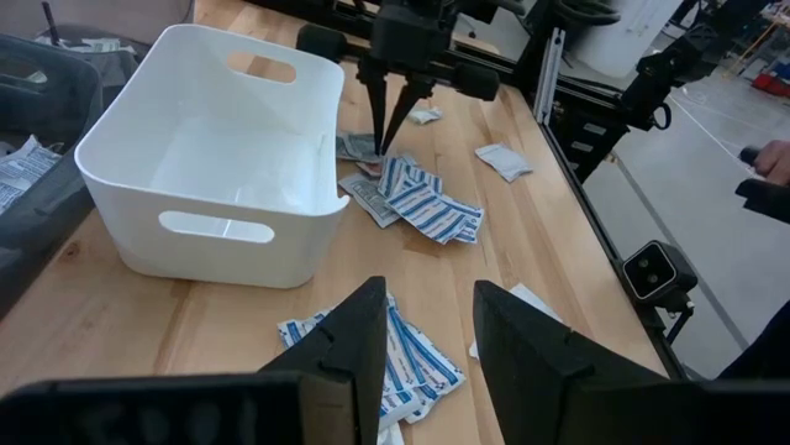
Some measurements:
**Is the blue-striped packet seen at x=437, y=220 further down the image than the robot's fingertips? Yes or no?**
No.

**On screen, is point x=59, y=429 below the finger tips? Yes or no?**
Yes.

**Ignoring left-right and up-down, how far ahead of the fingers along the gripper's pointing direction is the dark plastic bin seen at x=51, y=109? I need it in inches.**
I'd say 6.8 in.

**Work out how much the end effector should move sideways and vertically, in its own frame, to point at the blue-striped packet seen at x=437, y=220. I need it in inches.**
It's 0.9 in right and 2.4 in down.

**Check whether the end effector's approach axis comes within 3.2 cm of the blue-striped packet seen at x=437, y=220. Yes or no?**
No.

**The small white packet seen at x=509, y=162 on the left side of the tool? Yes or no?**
No.

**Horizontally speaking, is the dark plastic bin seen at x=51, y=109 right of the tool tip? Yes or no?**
No.

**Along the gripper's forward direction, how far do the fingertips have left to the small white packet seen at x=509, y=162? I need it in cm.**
38.8 cm forward.

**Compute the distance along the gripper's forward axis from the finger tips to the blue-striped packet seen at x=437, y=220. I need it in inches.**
Still 9.5 in.

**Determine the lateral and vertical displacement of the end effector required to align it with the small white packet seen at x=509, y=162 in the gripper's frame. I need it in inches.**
Shift 4.9 in right and 1.5 in down.

